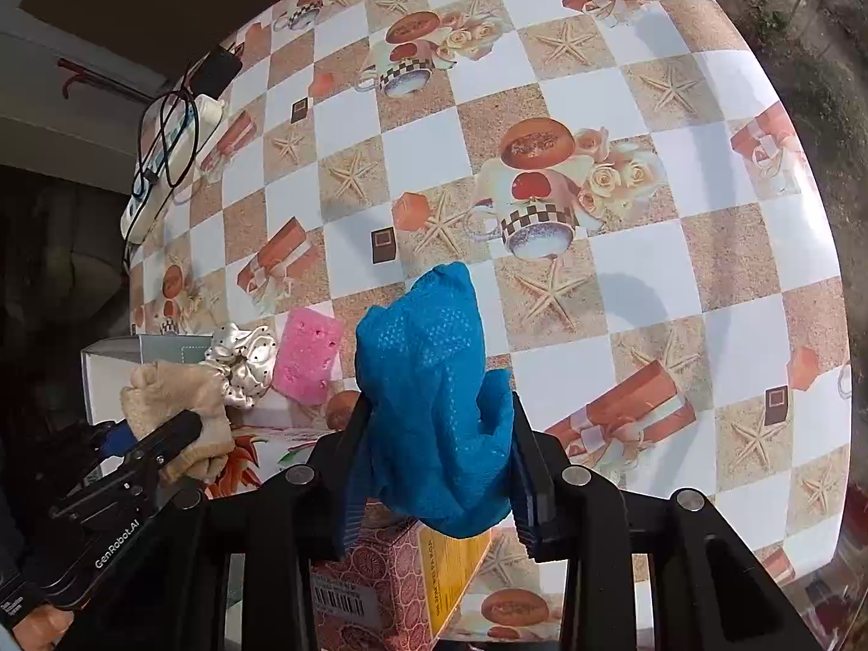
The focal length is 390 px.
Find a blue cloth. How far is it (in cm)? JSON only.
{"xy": [440, 424], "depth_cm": 8.8}
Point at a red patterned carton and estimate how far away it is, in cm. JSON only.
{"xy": [384, 602], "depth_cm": 10.8}
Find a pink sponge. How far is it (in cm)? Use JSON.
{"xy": [311, 337], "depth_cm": 28.1}
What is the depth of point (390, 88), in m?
0.293
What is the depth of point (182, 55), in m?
0.759
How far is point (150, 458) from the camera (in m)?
0.143
